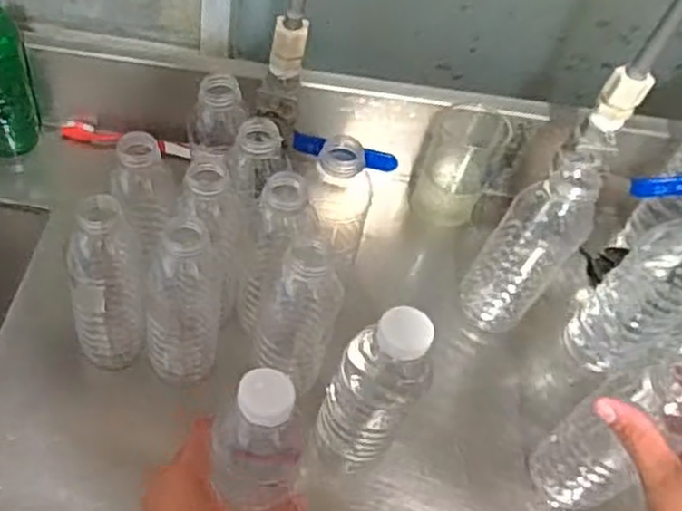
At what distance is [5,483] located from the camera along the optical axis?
49.0 cm

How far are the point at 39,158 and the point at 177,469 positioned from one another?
0.431 metres

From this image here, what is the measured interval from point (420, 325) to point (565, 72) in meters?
0.434

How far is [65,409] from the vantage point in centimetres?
54.2

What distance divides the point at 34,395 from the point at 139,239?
0.525 ft

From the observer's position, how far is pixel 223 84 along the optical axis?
21.58 inches

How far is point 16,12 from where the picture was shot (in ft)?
2.517

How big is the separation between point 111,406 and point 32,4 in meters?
0.499

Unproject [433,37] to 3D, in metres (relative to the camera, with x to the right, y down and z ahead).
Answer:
(0.083, -0.216, 0.742)

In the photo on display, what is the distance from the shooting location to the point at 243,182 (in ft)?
1.779

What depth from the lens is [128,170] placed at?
50.5 centimetres

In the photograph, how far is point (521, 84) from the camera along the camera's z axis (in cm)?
77.8

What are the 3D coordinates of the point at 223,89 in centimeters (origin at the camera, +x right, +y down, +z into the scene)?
(-9.4, -13.1, 54.9)

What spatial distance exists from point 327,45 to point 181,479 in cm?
47.8

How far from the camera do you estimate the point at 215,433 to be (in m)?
0.417

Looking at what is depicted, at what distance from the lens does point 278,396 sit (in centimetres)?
39.1

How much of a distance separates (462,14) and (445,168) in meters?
0.155

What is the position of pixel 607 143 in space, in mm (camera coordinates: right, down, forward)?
(195, -86, 607)
